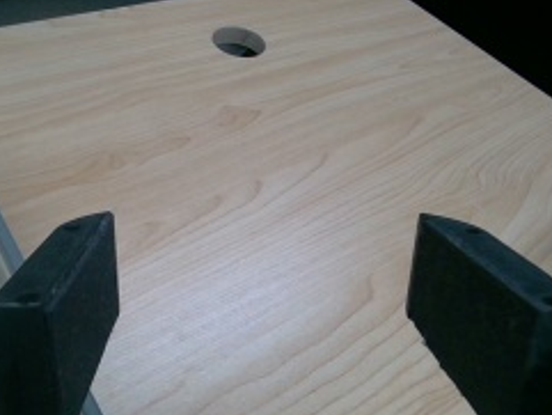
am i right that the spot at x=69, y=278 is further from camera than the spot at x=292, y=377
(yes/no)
no
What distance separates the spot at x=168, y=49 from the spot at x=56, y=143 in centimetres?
Just about 14.8 cm.
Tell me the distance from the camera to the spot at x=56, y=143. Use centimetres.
32.2 cm or so.
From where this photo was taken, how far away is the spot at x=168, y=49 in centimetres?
Maybe 42.3 cm.
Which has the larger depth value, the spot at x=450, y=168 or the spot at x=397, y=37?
It's the spot at x=397, y=37.
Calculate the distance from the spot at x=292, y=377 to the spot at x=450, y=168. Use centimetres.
Just about 22.9 cm.
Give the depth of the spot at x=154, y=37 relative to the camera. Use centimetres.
That's 43.0 cm.
